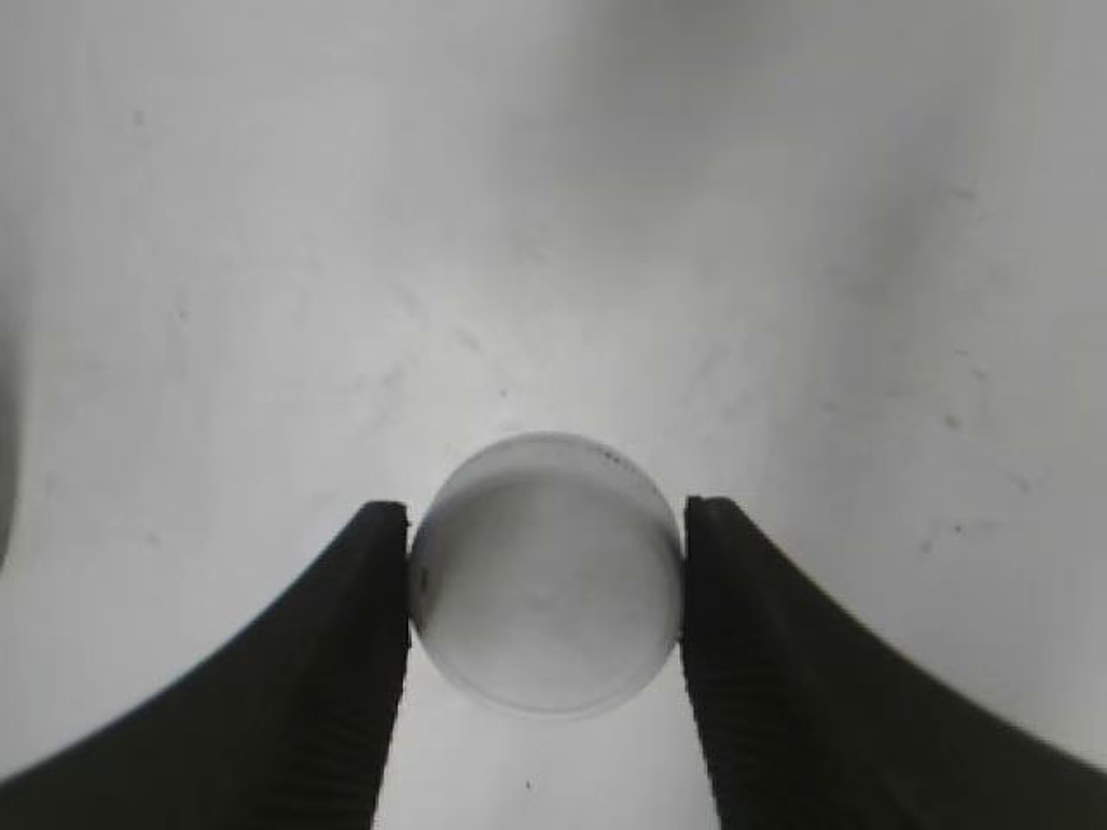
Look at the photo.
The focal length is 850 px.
The distance from the camera to the cap at (545, 580) comes out to 4 in.
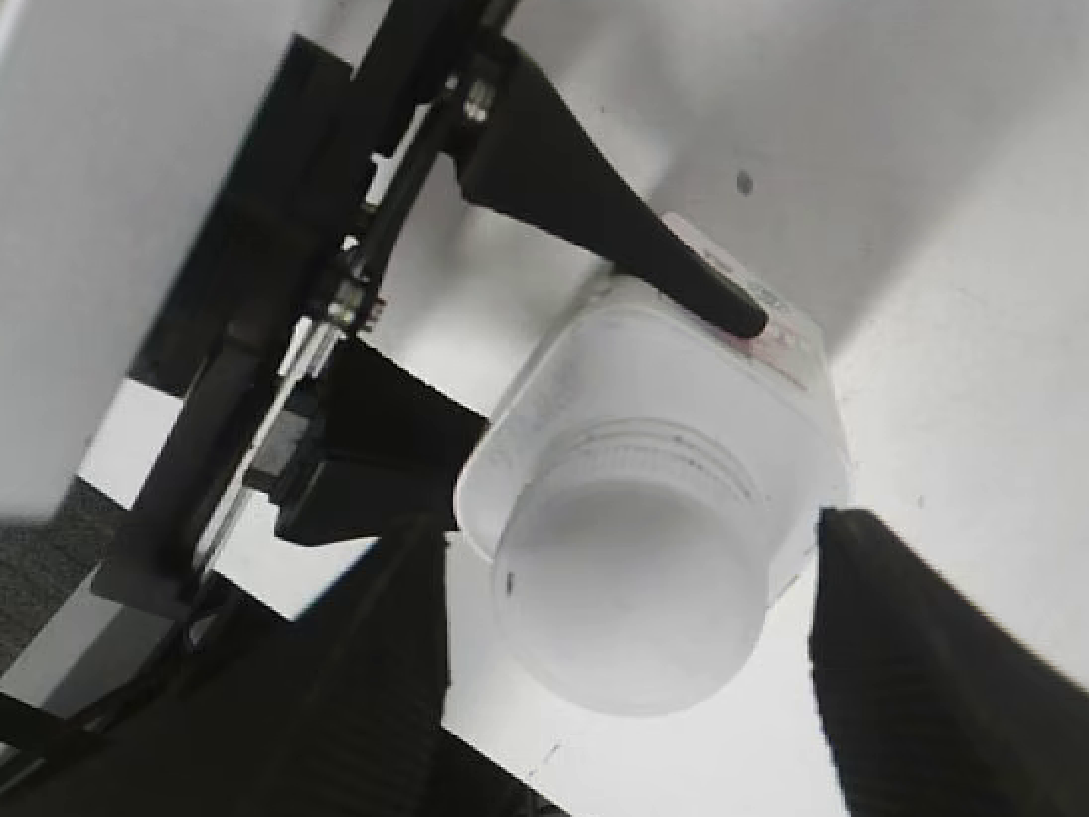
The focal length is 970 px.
The distance from the camera to the cap at (630, 605) comes out to 5 in.
